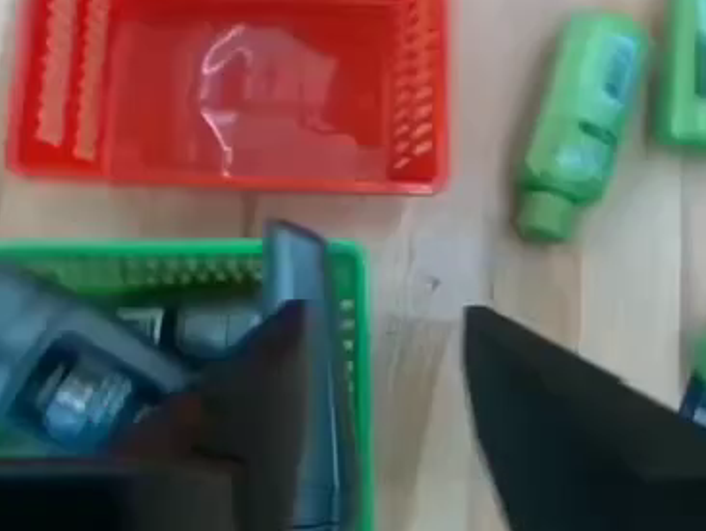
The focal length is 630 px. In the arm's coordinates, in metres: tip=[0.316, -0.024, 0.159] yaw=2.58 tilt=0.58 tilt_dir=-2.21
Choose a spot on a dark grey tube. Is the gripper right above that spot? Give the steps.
Dark grey tube: pixel (26, 358)
Spot straight below the gripper: (346, 346)
Gap right in the picture ≈ -0.099 m
Gap up in the picture ≈ -0.003 m
Picture right, in the arm's axes = (cos(yaw), sin(yaw)) = (cos(2.58), sin(2.58)) = (-0.846, 0.533)
Picture up, in the arm's axes = (-sin(yaw), cos(yaw)) = (-0.533, -0.846)
Move = gap right × picture right + gap up × picture up = -0.099 × (-0.846, 0.533) + (-0.003) × (-0.533, -0.846) = (0.085, -0.050) m
Target = tip + move = (0.316, -0.024) + (0.085, -0.050) = (0.401, -0.074) m
Length of the move = √(0.085² + (-0.050)²) = 0.099 m
Lined up (within 0.02 m)? 0.099 ≥ 0.02, so no
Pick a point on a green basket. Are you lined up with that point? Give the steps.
Green basket: pixel (353, 280)
Spot straight below the gripper: (346, 346)
Gap right in the picture ≈ 0.003 m
Gap up in the picture ≈ 0.022 m
Picture right, in the arm's axes = (cos(yaw), sin(yaw)) = (cos(2.58), sin(2.58)) = (-0.846, 0.533)
Picture up, in the arm's axes = (-sin(yaw), cos(yaw)) = (-0.533, -0.846)
Move = gap right × picture right + gap up × picture up = 0.003 × (-0.846, 0.533) + 0.022 × (-0.533, -0.846) = (-0.014, -0.017) m
Target = tip + move = (0.316, -0.024) + (-0.014, -0.017) = (0.302, -0.041) m
Length of the move = √((-0.014)² + (-0.017)²) = 0.022 m
Lined up (within 0.02 m)? 0.022 ≥ 0.02, so no
